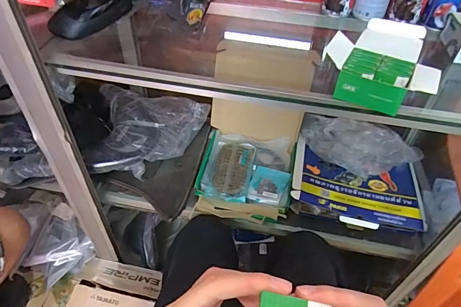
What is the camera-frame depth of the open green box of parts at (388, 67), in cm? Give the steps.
Edges: (338, 70), (441, 70)
Real size parallel to the image plane ≈ 15.8 cm
Size in the image = 441 − 338 = 103 px
Focal length ≈ 350 px
Depth = focal length × real size / size in the image = 350 × 15.8 / 103 = 53.7 cm
